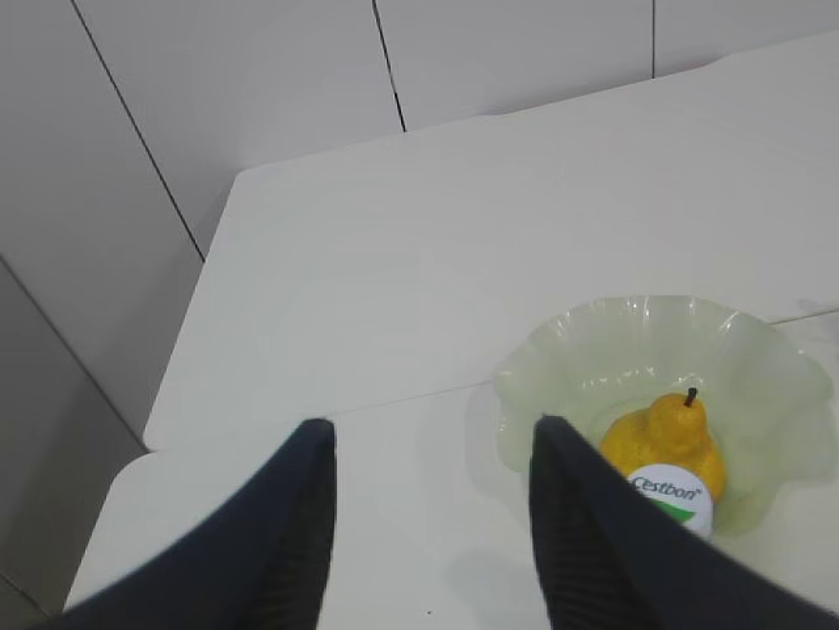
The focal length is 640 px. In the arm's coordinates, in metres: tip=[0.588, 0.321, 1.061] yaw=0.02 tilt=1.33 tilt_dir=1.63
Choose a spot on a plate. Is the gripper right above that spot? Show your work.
Plate: at (590, 356)
Spot straight below the gripper: below the image
Gap right in the image ≈ 0.091 m
Gap up in the image ≈ 0.314 m
Image right, in the arm's axes = (cos(yaw), sin(yaw)) = (cos(0.02), sin(0.02)) = (1.000, 0.020)
Image up, in the arm's axes = (-sin(yaw), cos(yaw)) = (-0.020, 1.000)
Move = gap right · image right + gap up · image up = 0.091 · (1.000, 0.020) + 0.314 · (-0.020, 1.000) = (0.085, 0.316) m
Target = tip + move = (0.588, 0.321) + (0.085, 0.316) = (0.673, 0.637) m
Distance to move = √(0.085² + 0.316²) = 0.327 m
Lined up (within 0.02 m)? 0.327 ≥ 0.02, so no
